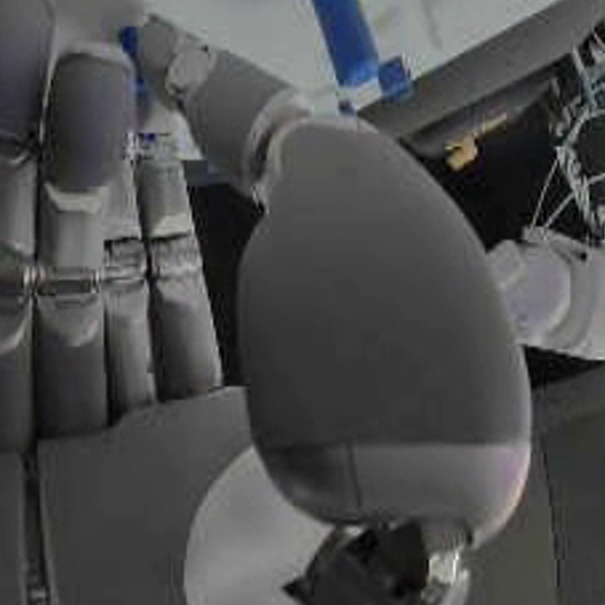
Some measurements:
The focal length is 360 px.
Query: Which is the more faraway one, the spot at 278,59 or the spot at 203,19? Use a full sentence.
Result: In this photo, of the spot at 278,59 and the spot at 203,19, the more distant one is the spot at 278,59.
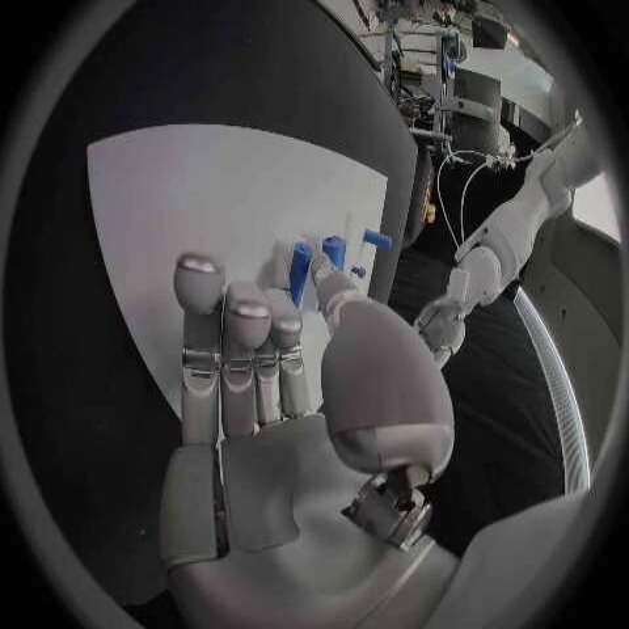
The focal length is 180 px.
Query: Which is the more faraway one, the spot at 250,260 or the spot at 405,261? Use a full sentence.
Result: In this photo, of the spot at 250,260 and the spot at 405,261, the more distant one is the spot at 405,261.
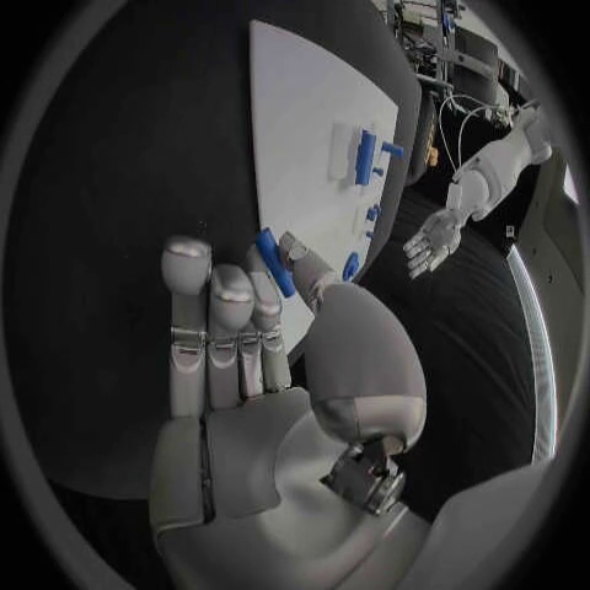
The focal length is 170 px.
Query: Which is the more faraway one, the spot at 433,368 or the spot at 145,306? Use a full sentence.
Result: In this photo, of the spot at 433,368 and the spot at 145,306, the more distant one is the spot at 433,368.
